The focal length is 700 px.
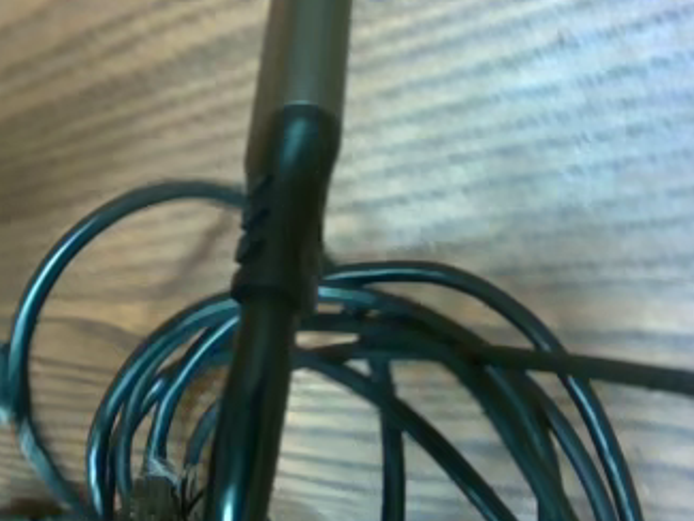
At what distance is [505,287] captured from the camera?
0.189 m

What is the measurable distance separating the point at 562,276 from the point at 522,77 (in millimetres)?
51

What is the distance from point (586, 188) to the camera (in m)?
0.185

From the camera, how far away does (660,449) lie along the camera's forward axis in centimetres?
18.2

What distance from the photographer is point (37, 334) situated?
225 millimetres

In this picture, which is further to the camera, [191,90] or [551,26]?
[191,90]

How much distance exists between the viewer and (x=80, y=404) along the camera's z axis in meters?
0.221

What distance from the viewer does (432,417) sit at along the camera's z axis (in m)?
0.194

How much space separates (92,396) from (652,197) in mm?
171

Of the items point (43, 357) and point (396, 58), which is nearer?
point (396, 58)

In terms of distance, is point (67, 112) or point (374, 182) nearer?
point (374, 182)

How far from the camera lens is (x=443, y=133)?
0.192 m

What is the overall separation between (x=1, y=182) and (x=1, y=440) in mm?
93

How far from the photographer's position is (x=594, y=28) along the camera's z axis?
0.184 metres

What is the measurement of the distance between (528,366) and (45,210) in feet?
0.521

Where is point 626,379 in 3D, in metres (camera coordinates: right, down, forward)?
(0.066, 0.028, 0.183)

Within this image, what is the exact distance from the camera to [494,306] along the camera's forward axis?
0.180 meters

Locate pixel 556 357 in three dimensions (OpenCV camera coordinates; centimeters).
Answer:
(4.7, 2.2, 17.4)

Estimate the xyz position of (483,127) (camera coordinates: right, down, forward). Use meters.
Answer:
(0.034, -0.035, 0.190)

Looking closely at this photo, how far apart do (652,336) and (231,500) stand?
0.143 meters

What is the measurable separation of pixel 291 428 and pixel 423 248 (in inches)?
2.53
